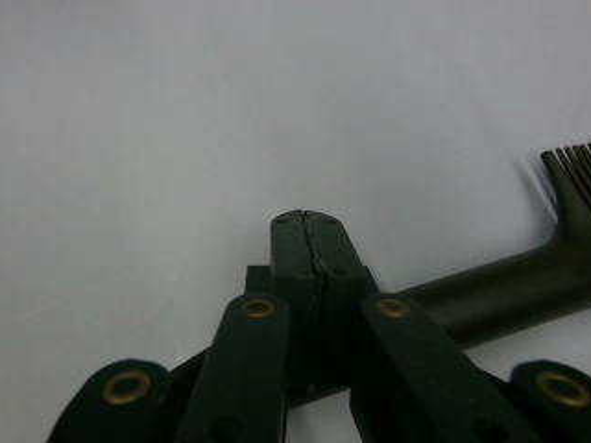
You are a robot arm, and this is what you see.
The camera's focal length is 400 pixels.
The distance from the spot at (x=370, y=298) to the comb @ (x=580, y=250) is 0.057 m.
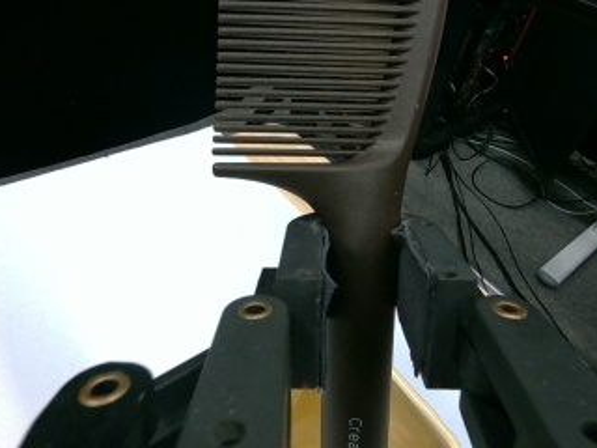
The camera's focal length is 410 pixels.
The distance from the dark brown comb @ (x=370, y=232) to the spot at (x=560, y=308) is 1.320 m.
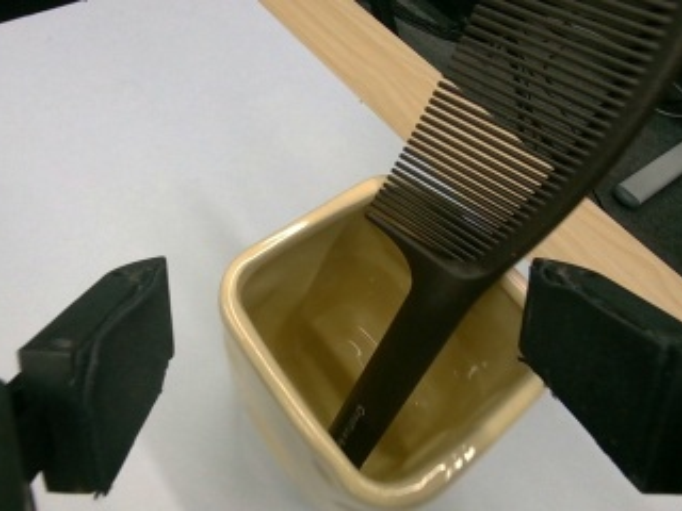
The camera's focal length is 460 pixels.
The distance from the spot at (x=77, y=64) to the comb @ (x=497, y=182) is 0.320 m.
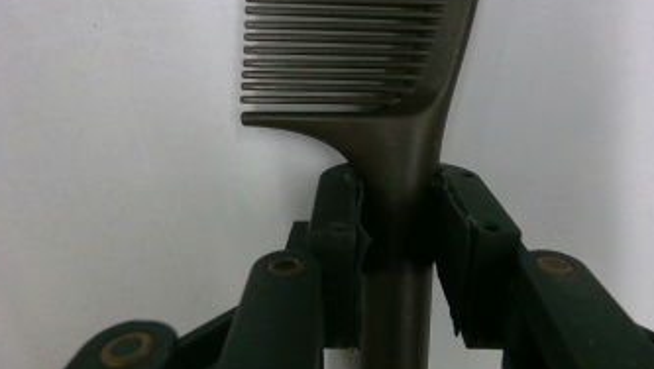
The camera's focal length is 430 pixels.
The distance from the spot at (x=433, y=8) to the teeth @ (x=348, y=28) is 0.016 m.
